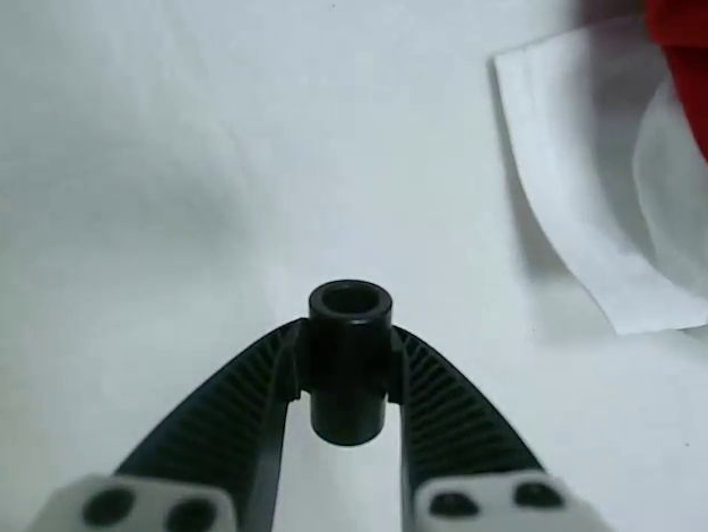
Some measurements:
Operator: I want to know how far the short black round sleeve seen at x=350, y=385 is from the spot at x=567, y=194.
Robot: About 4.4 inches, straight-line.
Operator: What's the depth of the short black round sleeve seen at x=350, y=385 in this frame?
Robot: Its depth is about 5.1 inches.
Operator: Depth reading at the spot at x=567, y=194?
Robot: Estimated at 7.2 inches.
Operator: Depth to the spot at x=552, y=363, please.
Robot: It's roughly 8.3 inches from the lens.
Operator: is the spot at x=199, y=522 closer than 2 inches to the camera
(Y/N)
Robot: N
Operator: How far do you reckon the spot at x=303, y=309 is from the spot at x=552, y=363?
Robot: My estimate is 4.2 inches.
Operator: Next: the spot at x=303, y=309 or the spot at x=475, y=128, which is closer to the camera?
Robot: The spot at x=475, y=128 is closest.
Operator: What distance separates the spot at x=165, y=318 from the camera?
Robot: Depth: 8.4 inches.
